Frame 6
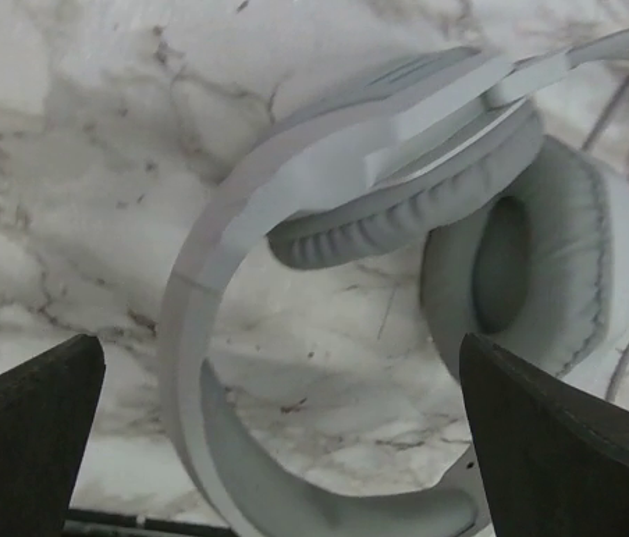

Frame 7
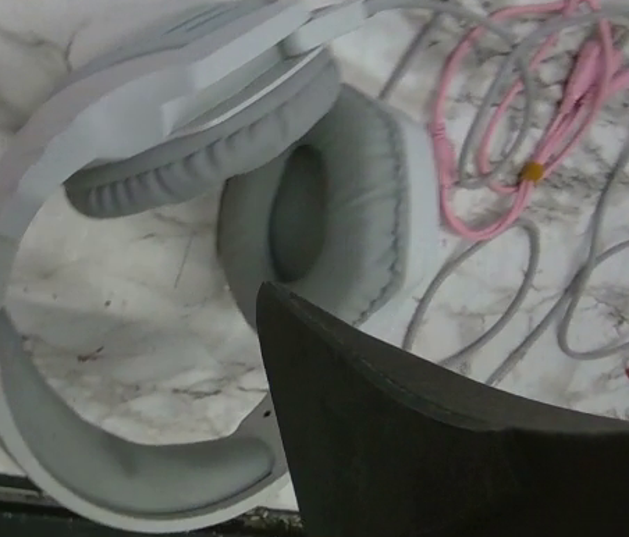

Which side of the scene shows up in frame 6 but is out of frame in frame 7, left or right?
left
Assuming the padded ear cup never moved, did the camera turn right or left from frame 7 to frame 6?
left
